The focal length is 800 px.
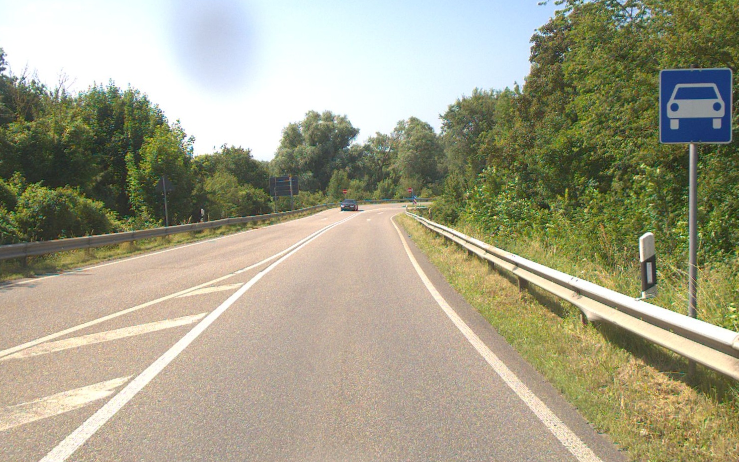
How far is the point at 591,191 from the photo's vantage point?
103ft

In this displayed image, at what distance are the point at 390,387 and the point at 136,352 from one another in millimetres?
2989

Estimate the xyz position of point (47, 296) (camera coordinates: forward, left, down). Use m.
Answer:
(13.77, 5.54, 1.07)

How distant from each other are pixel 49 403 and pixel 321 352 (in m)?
2.96

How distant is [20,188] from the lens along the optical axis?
33.2 meters

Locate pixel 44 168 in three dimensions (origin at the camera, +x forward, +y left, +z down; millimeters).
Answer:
(39103, 15919, -2892)

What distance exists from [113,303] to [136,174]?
35.2m

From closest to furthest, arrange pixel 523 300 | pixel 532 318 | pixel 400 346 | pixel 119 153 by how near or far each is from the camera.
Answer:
pixel 400 346, pixel 532 318, pixel 523 300, pixel 119 153

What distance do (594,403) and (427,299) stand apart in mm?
7155

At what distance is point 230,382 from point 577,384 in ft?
9.80

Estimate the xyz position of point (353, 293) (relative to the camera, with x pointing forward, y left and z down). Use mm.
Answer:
(14076, 279, 1042)

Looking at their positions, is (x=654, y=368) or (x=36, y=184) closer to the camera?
(x=654, y=368)

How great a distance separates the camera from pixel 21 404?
241 inches

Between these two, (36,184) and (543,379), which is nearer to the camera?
(543,379)

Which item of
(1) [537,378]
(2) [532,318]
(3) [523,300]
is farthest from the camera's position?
(3) [523,300]

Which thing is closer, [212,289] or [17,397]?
[17,397]

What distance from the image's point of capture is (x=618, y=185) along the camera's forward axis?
96.2 feet

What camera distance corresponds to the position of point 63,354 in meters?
8.28

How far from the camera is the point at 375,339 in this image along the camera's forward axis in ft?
30.5

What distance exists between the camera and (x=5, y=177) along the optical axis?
1538 inches

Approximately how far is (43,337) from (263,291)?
5532 millimetres

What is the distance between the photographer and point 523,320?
1068cm

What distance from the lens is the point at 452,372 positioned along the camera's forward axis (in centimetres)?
756
